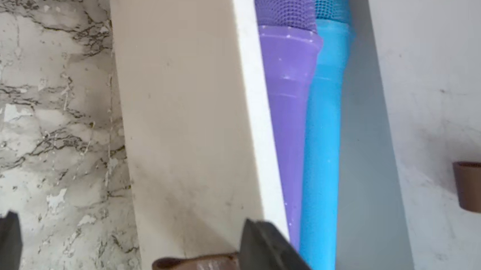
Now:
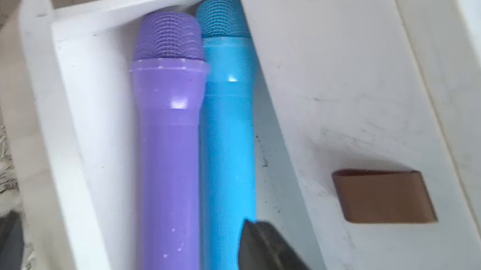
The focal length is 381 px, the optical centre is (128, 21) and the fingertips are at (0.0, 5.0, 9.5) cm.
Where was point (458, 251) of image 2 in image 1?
out of view
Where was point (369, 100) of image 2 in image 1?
out of view
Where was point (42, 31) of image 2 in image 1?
out of view
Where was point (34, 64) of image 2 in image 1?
out of view
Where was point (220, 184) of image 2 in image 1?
[311, 166]
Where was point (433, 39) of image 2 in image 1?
out of view
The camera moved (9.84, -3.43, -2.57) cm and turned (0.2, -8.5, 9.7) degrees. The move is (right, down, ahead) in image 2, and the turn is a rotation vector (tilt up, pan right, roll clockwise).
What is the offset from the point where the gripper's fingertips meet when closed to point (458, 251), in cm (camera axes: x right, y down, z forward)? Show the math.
Match in image 1: out of view, so can't triangulate
Estimated depth: about 16.2 cm
Right of the camera: about 14.0 cm
Down from the camera: about 9.2 cm
Offset = (right, down, depth) - fingertips = (14.0, 9.2, 16.2) - (0.0, 5.0, 9.5) = (14.0, 4.2, 6.7) cm
Between the fingers? no
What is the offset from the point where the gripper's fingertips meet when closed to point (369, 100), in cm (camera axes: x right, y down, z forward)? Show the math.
Match in image 1: out of view, so can't triangulate
Estimated depth: about 17.9 cm
Right of the camera: about 11.3 cm
Down from the camera: about 3.4 cm
Offset = (right, down, depth) - fingertips = (11.3, 3.4, 17.9) - (0.0, 5.0, 9.5) = (11.3, -1.6, 8.4) cm
Between the fingers? no
